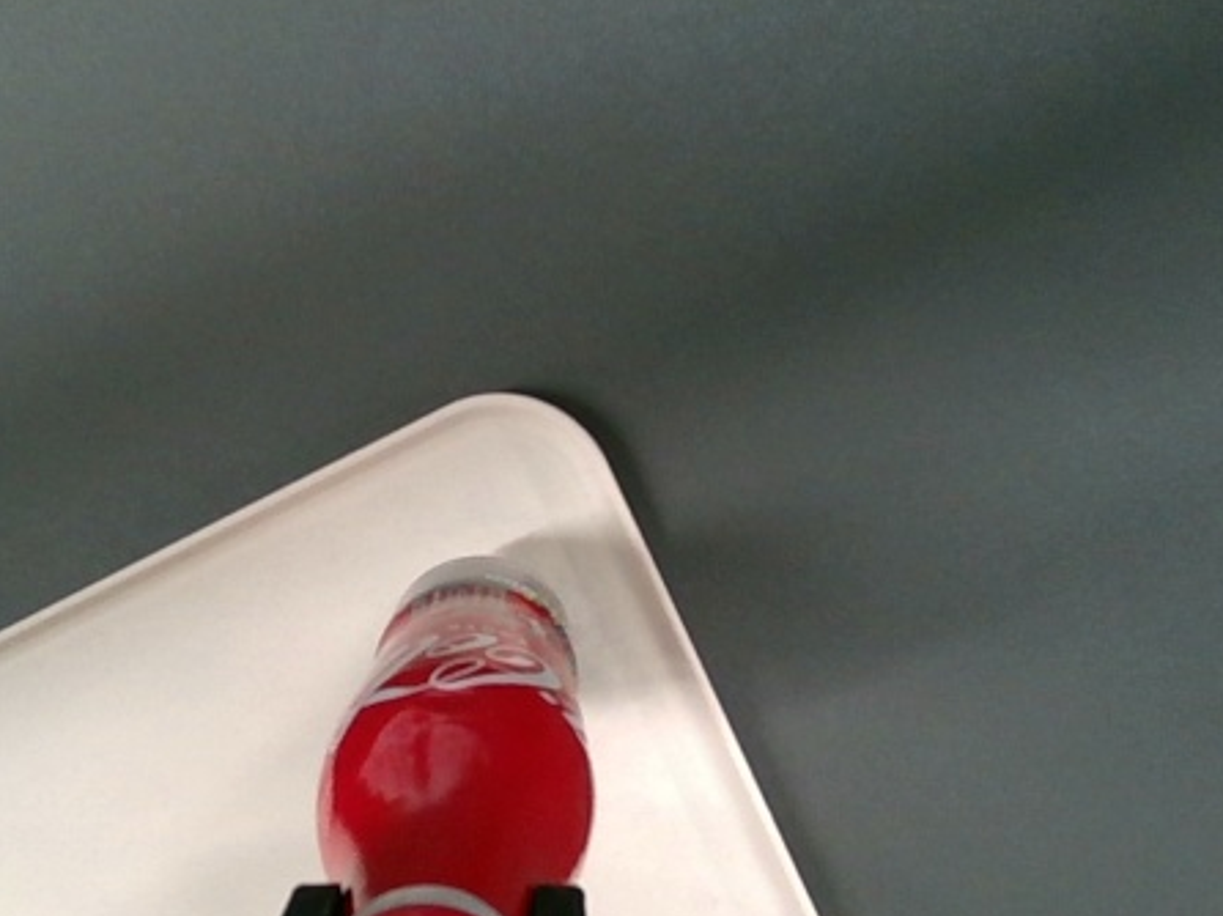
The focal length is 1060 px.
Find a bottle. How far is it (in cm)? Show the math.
Pixel: (456, 788)
Opposite edges: (325, 864), (571, 874)
Size in pixels = √((571 − 325)² + (874 − 864)²) = 246 px
Physical size ≈ 3.9 cm
Distance from the camera = focal length × physical size ÷ size in pixels = 1060 × 3.9 ÷ 246 = 16.8 cm
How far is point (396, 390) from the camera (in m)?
0.31
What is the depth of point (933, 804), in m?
0.31
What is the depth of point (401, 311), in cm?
30.7
